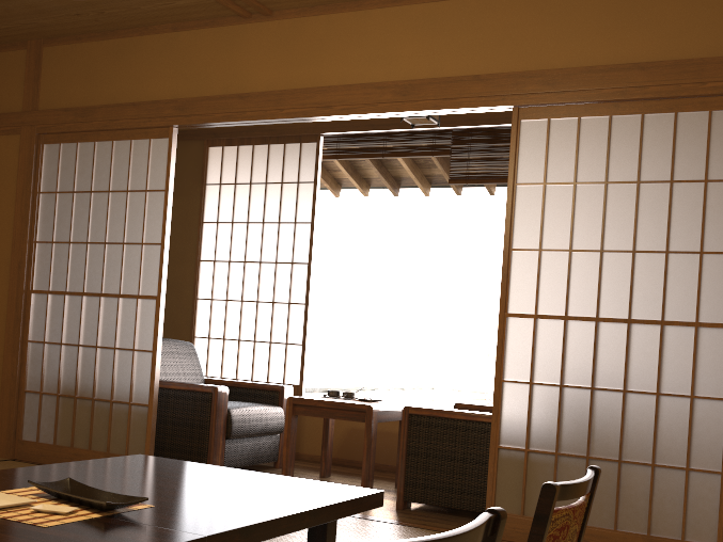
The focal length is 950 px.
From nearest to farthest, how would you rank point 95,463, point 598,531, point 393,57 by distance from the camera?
point 95,463 < point 598,531 < point 393,57

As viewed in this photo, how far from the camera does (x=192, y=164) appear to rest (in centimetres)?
716

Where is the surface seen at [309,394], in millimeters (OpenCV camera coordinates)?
(-477, 1123, 8561)

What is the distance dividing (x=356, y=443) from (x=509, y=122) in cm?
232

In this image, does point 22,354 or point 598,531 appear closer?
point 598,531

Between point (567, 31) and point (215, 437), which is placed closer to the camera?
point (567, 31)

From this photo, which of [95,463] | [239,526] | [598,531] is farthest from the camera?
[598,531]

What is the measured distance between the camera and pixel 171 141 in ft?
17.0

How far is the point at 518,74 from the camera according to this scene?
4318 mm

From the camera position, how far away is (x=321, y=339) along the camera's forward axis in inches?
528

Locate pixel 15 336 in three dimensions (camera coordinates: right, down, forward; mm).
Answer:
(-2049, 387, 5505)

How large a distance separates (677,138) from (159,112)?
4.12 meters

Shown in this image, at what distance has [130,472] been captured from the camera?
9.82 ft

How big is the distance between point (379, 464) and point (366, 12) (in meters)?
2.98

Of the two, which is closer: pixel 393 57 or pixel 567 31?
pixel 567 31

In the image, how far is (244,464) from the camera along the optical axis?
5554 millimetres

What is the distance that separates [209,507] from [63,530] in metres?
0.50

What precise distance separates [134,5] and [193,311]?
2.64 m

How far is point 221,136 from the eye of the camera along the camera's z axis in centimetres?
704

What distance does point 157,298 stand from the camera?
5109 mm

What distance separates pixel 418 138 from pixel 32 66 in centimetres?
249

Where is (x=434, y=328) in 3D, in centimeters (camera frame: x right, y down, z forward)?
(97, 77, 1270)

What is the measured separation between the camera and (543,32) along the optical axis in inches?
170
